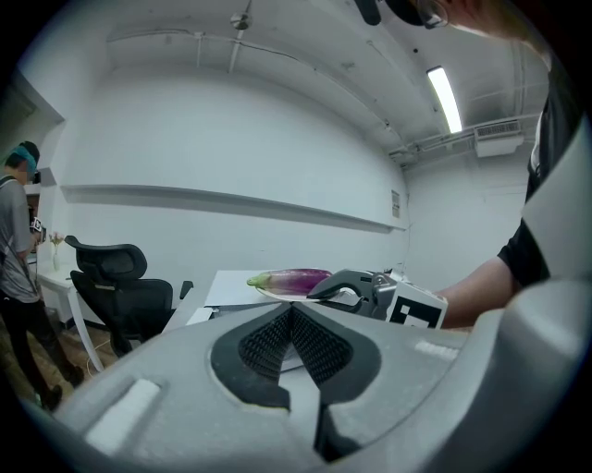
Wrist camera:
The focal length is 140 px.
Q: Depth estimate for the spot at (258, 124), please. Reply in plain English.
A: In camera coordinates, the spot at (258, 124) has a depth of 1.207 metres.
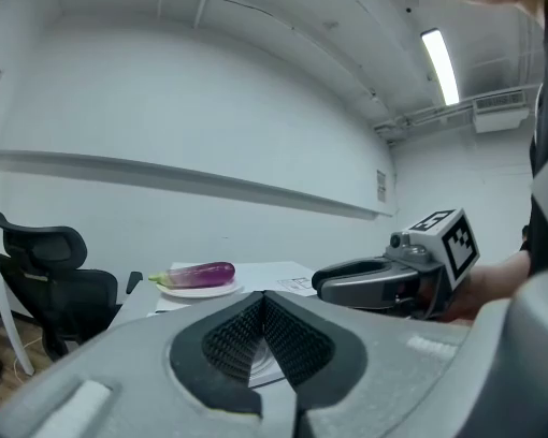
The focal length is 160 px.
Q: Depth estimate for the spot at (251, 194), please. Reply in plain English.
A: In camera coordinates, the spot at (251, 194) has a depth of 1.484 metres.
